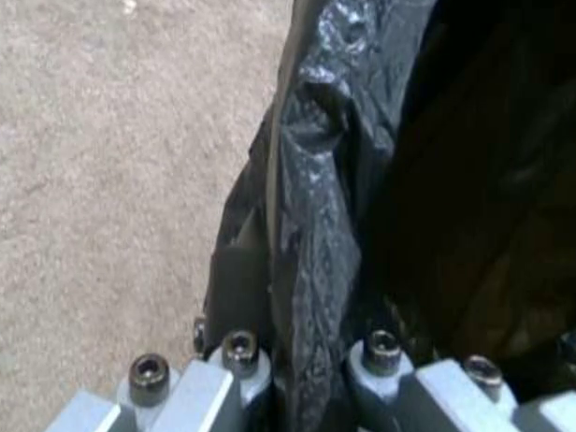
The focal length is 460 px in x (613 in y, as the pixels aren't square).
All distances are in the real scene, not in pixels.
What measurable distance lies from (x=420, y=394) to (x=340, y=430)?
0.79 inches

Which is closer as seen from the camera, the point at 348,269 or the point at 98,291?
the point at 348,269

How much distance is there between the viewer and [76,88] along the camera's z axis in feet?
1.19

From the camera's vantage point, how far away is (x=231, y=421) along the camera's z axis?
0.299 feet

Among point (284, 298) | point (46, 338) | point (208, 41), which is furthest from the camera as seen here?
point (208, 41)

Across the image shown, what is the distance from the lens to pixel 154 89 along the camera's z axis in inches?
14.97

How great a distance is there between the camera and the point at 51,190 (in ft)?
1.10

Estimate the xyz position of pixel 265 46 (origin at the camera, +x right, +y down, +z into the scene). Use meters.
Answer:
(-0.022, -0.115, 0.419)

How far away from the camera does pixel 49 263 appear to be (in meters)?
0.32

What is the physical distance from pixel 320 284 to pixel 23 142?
1.057ft

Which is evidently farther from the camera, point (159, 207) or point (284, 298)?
point (159, 207)

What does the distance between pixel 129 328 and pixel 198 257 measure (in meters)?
0.07

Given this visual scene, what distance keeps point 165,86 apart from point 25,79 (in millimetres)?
113

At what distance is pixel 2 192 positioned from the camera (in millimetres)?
325

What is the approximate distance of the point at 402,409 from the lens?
0.10 meters

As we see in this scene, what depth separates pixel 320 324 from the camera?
0.341 feet

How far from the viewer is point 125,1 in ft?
1.29

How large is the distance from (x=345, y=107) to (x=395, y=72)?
1.5cm

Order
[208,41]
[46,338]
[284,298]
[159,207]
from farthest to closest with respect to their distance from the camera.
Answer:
[208,41], [159,207], [46,338], [284,298]

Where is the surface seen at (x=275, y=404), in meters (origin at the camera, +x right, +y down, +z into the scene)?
(-0.003, 0.032, 0.103)

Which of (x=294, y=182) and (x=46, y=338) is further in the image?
(x=46, y=338)

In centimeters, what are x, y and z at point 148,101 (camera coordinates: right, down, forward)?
(-11.7, -7.2, 37.6)

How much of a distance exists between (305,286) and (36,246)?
11.36 inches
